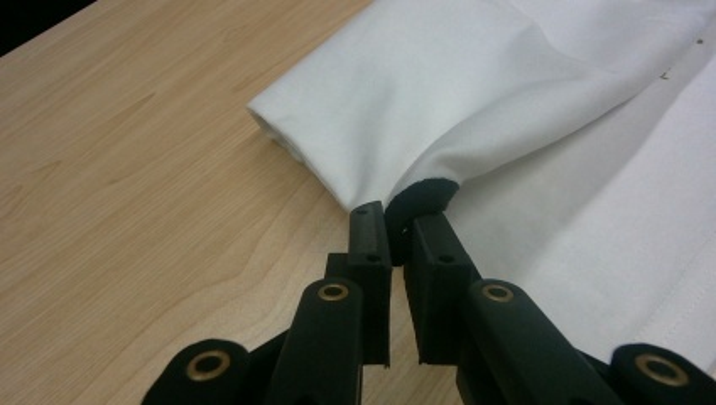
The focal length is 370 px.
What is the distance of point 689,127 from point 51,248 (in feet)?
1.03

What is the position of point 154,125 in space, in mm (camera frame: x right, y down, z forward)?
(-130, -49, 232)

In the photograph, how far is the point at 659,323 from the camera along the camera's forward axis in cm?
12.1

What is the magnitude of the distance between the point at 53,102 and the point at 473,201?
0.31 metres

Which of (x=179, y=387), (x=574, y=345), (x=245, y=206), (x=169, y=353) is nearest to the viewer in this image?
(x=179, y=387)

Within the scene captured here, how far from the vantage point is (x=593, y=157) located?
15.7 cm

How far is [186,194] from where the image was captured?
0.20 m

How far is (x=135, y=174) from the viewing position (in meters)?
0.21

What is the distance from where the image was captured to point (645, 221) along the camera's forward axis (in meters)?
0.14

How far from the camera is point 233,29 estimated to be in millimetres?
276

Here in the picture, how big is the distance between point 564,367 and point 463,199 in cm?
10.8

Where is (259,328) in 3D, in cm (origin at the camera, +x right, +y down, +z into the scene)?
(-4.0, 5.1, 14.8)

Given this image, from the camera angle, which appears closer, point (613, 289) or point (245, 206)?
point (613, 289)

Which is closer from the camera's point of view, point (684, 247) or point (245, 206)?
point (684, 247)

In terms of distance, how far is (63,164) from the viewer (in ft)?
0.76

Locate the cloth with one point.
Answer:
(473, 93)

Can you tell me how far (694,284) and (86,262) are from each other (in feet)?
0.85

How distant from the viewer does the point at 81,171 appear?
0.22m
